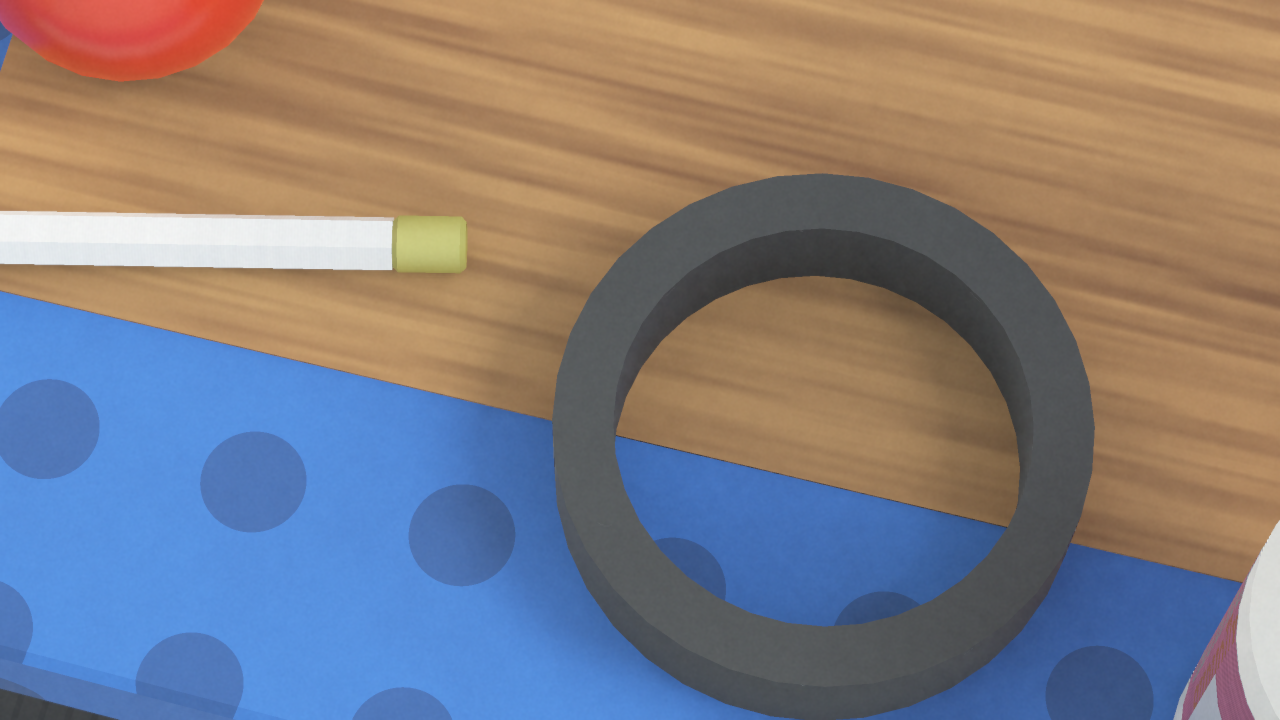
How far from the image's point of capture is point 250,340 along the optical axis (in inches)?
27.53

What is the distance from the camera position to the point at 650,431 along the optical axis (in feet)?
2.276

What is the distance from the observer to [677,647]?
65.8cm

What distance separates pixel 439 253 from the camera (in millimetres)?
695

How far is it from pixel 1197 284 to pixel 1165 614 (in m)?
0.066

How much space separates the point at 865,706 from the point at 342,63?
0.536 feet

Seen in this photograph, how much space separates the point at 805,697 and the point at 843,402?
6.4 cm

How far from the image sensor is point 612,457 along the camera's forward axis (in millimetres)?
667

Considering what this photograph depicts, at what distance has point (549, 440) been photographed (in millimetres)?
694

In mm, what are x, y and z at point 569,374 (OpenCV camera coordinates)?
(-13, 3, 672)

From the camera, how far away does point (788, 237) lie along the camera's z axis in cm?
68.5

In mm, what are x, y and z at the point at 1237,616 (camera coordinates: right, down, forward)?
(97, 42, 603)

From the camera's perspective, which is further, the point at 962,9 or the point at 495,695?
the point at 962,9

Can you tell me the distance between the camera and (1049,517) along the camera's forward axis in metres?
0.663

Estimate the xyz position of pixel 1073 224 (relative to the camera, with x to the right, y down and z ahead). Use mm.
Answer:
(83, -26, 709)

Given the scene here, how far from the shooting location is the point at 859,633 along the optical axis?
25.82 inches

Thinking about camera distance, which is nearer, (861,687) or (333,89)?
(861,687)

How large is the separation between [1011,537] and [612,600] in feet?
0.237

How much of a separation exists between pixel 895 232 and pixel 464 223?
0.268ft

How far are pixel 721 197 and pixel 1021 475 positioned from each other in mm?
76
